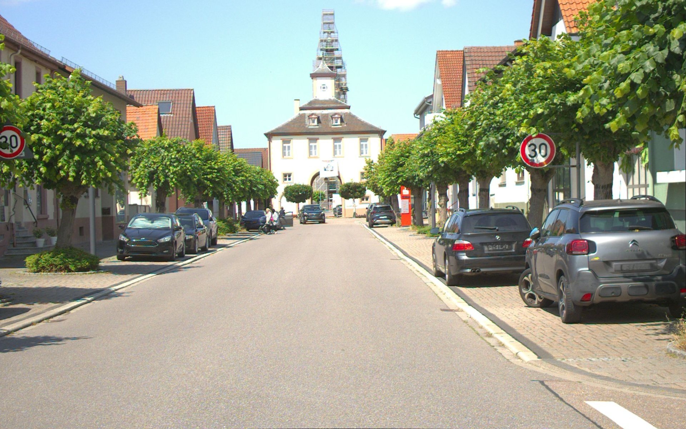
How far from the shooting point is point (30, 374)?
12.0 meters

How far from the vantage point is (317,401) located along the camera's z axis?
31.8 ft

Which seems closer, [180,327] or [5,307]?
[180,327]

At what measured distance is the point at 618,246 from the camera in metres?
15.6

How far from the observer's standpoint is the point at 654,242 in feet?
51.1

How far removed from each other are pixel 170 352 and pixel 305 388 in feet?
11.8

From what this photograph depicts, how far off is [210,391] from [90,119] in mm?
20605

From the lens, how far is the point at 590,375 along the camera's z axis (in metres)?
11.8

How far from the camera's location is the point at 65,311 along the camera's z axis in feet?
66.7

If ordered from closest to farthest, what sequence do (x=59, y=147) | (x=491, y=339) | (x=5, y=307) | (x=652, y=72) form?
(x=652, y=72)
(x=491, y=339)
(x=5, y=307)
(x=59, y=147)

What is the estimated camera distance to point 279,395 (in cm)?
996

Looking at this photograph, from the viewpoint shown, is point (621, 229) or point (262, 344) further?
point (621, 229)

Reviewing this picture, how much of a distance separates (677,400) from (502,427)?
2481mm

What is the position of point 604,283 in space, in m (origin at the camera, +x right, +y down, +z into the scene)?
(3.35, 0.92, 15.54)

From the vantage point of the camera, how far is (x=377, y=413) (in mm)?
9163

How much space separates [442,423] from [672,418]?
1.92 meters

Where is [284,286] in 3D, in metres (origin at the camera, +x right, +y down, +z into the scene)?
(-1.10, 1.48, 24.02)

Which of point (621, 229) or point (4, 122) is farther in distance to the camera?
point (4, 122)

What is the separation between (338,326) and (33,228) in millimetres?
26002

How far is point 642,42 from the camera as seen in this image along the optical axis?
1231cm

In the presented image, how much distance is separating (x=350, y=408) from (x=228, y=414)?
3.14 feet

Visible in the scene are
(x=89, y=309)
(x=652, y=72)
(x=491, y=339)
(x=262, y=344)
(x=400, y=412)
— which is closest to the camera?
(x=400, y=412)

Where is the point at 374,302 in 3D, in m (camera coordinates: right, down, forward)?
(0.57, 1.55, 20.57)
